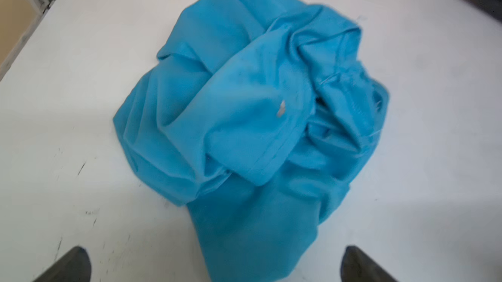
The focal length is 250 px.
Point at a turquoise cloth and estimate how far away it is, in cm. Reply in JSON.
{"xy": [248, 126], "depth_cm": 19.7}
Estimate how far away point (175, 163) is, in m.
0.20
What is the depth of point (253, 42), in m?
0.25
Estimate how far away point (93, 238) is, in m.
0.21
